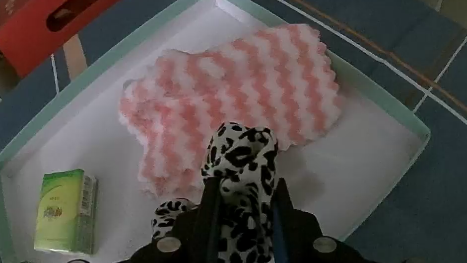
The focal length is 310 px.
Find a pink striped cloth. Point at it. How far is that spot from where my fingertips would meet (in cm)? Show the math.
Where the fingertips would meet: at (241, 190), depth ≈ 12.9 cm
Pink striped cloth: at (274, 77), depth ≈ 19.4 cm
Ahead = object depth - fingertip depth = 19.4 - 12.9 = 6.5 cm
Right of the fingertips ≈ 2.1 cm
Down from the fingertips ≈ -5.5 cm
Distance = √(ahead² + right² + down²) = √(6.5² + 2.1² + (-5.5)²) = 8.8 cm
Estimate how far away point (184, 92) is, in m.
0.17
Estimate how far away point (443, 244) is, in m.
0.13
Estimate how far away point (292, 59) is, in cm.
18.7
